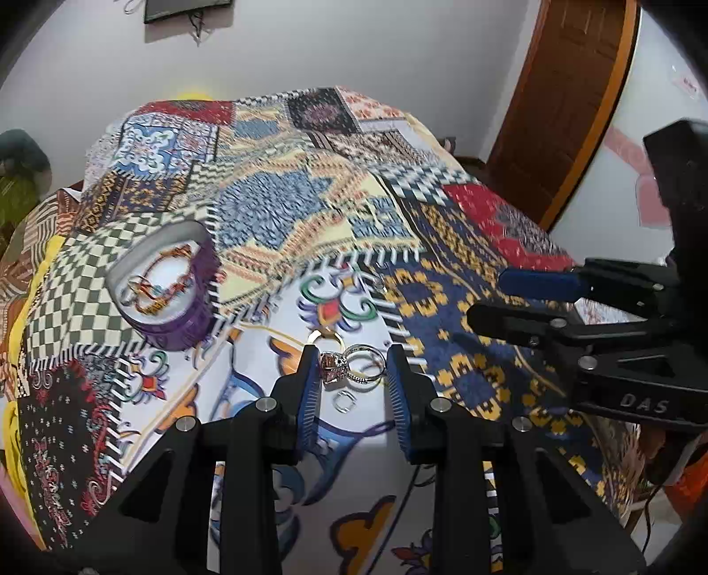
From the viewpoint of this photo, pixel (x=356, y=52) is 1012 mm away.
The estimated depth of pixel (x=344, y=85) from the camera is 1156 mm.
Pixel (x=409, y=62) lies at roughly 1133 mm from the camera.
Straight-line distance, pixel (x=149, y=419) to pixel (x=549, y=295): 257 mm.
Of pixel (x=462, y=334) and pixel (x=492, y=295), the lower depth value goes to pixel (x=462, y=334).
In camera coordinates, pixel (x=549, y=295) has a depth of 133 mm.
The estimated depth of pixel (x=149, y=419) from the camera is 117 mm.
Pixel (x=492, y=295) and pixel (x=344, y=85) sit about 1453 mm from each other.
